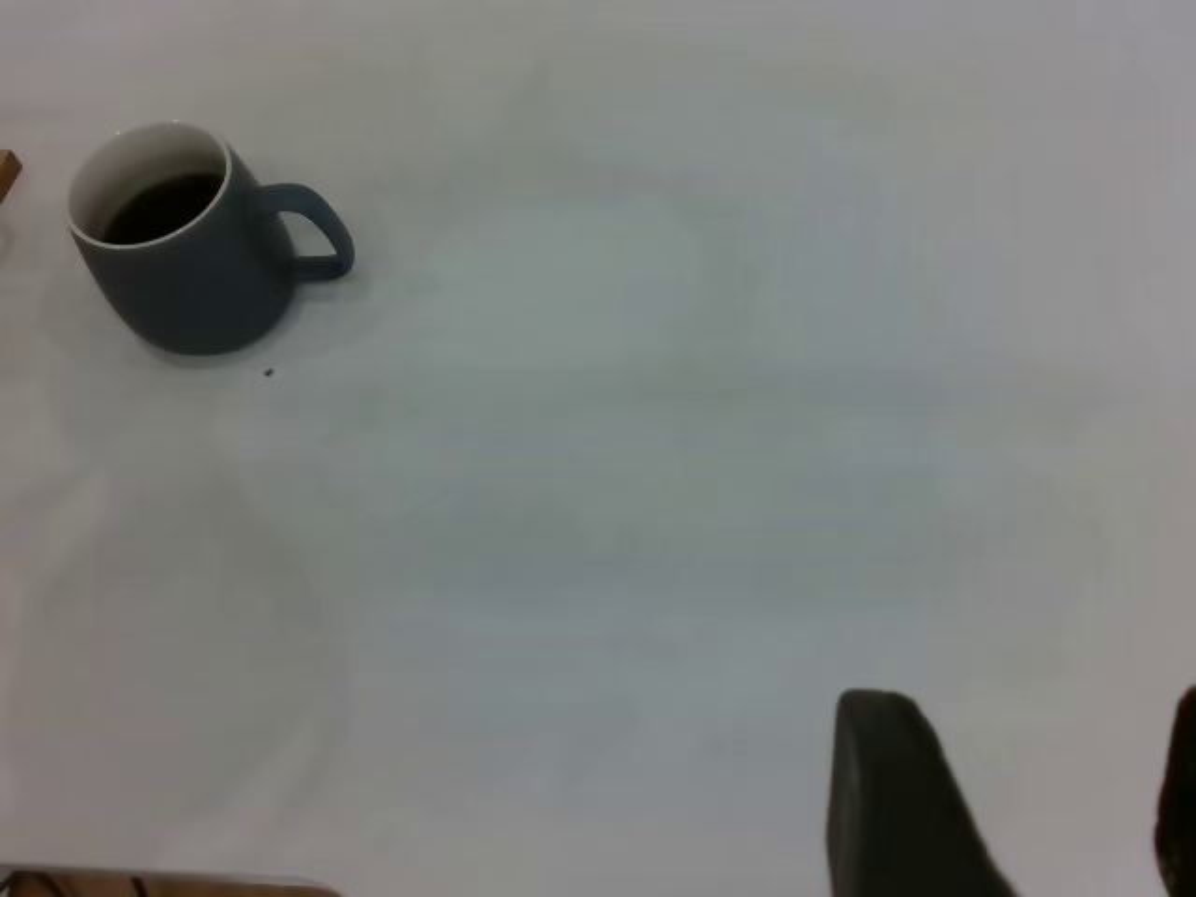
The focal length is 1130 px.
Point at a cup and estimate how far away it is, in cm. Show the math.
Location: (200, 288)
Opposite edges: (107, 297), (257, 185)
Span in the image = sqrt((257 - 107)^2 + (297 - 185)^2) = 187 px
Real span ≈ 9.3 cm
Distance from the camera = focal length * real span / span in the image = 1130 * 9.3 / 187 = 56.2 cm
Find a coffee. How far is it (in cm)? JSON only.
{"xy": [172, 204], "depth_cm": 59.5}
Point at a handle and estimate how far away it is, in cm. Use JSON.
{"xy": [281, 197], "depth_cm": 56.1}
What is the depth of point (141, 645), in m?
0.520
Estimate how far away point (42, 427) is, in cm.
58.5
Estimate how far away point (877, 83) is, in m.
0.668
